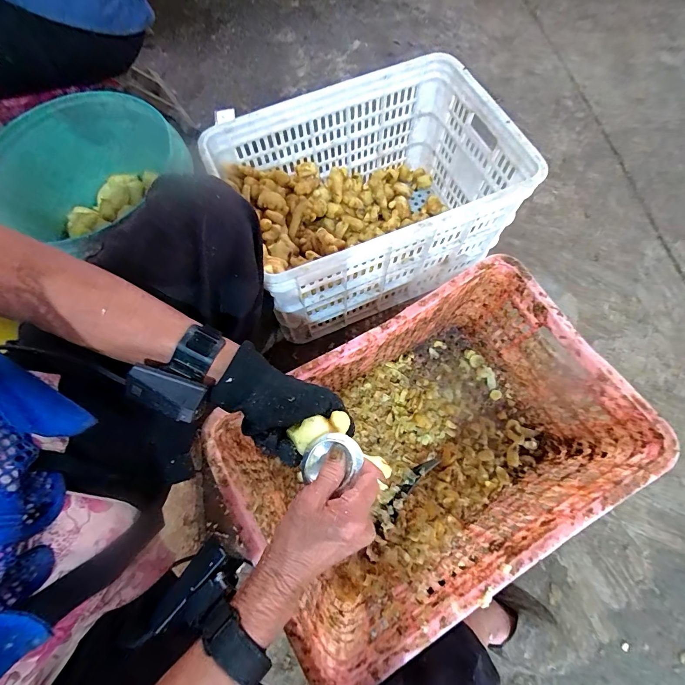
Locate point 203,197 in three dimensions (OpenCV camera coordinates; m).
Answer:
(-0.149, -0.154, 0.369)

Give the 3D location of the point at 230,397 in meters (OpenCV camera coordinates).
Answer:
(-0.112, 0.055, 0.347)

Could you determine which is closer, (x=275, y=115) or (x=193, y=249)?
(x=193, y=249)

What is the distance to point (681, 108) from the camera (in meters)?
0.937

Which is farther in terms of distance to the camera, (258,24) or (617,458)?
(258,24)

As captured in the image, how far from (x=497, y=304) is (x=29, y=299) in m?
0.615

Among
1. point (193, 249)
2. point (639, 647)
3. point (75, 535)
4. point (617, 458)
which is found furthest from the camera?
point (639, 647)

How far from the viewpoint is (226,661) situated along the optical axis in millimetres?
241

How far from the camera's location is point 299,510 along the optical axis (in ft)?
0.960

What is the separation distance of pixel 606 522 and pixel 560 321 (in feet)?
1.413

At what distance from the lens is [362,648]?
1.374 ft

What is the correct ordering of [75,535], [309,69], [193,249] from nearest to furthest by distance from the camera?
[75,535]
[193,249]
[309,69]

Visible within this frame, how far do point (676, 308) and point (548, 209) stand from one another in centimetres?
36.0

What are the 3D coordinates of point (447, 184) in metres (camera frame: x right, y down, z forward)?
(0.253, -0.381, 0.837)

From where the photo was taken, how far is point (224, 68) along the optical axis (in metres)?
1.115

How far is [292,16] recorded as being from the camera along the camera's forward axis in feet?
3.918

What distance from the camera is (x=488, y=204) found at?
1.831 ft

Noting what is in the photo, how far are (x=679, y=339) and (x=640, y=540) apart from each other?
1.422ft

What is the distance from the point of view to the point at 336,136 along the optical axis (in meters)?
0.739

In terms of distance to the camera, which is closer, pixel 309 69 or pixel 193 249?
pixel 193 249

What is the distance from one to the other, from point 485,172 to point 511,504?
62.5 cm

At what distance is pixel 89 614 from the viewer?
0.991 ft

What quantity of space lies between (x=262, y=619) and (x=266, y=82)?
131.0 cm
